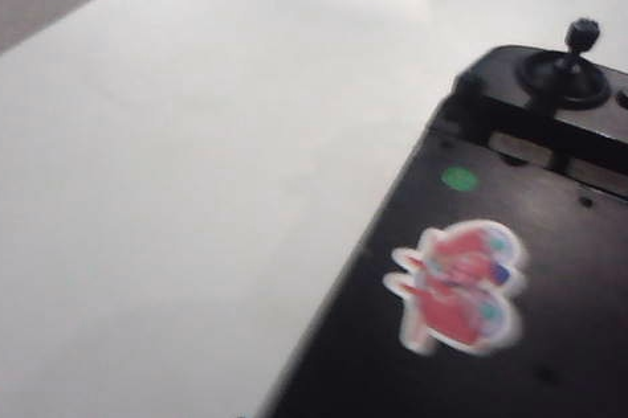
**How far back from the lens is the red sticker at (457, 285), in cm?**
16.0 cm

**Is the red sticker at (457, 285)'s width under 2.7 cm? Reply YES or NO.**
NO

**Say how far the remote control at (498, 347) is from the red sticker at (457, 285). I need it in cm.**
1.9 cm

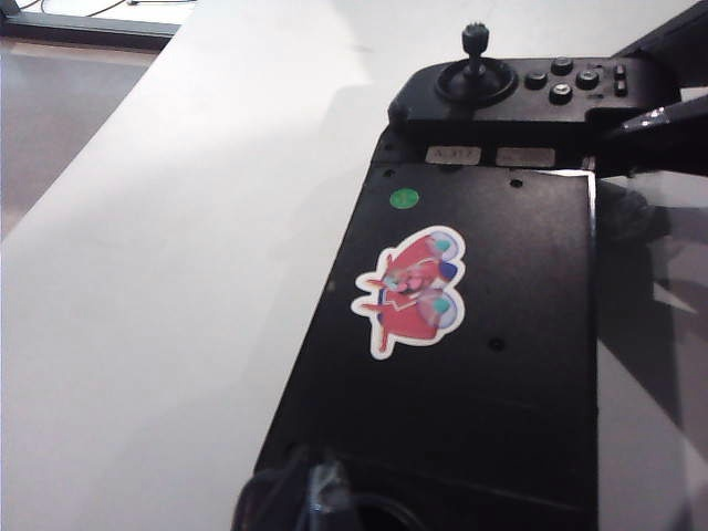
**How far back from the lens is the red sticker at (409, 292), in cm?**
15.2 cm

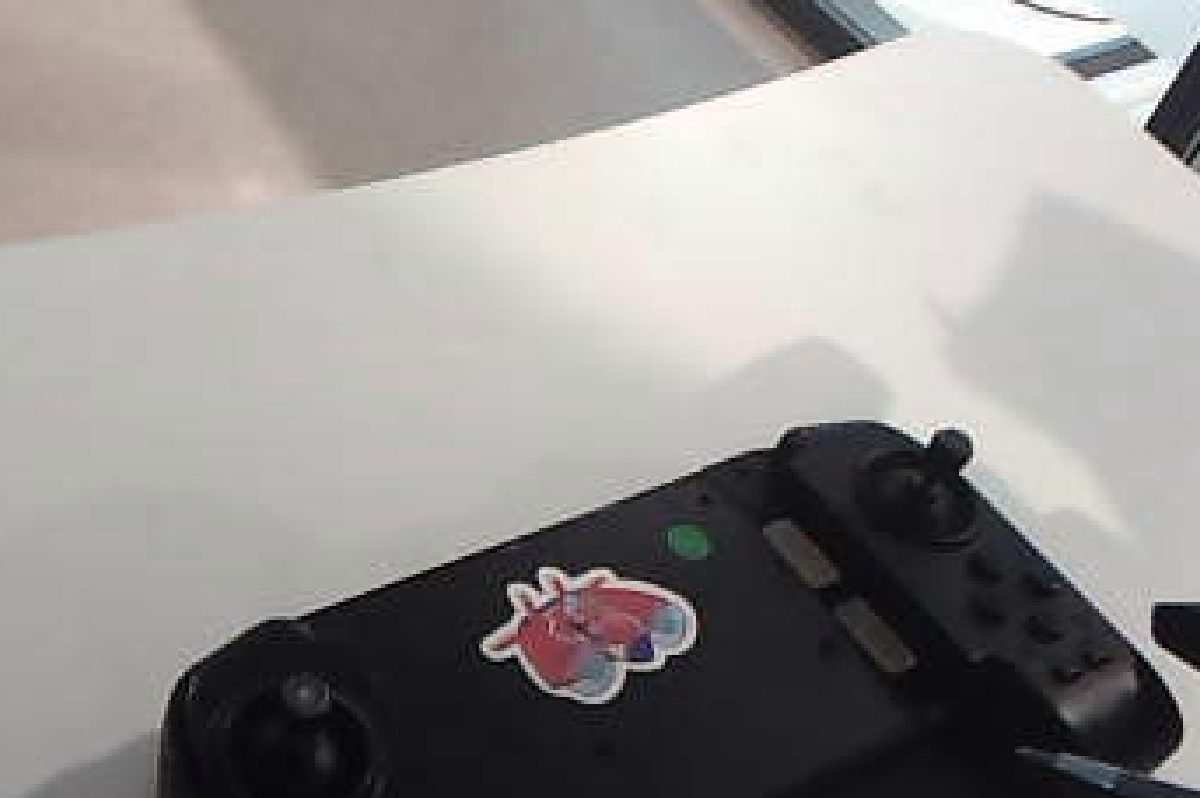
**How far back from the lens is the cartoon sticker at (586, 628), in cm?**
35.3 cm

